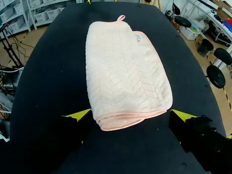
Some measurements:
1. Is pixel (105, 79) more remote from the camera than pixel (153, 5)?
no
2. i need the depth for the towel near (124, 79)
10.3 inches
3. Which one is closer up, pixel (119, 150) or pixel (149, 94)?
pixel (119, 150)
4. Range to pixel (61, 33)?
15.9 inches
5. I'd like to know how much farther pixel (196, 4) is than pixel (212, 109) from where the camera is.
34.1 inches
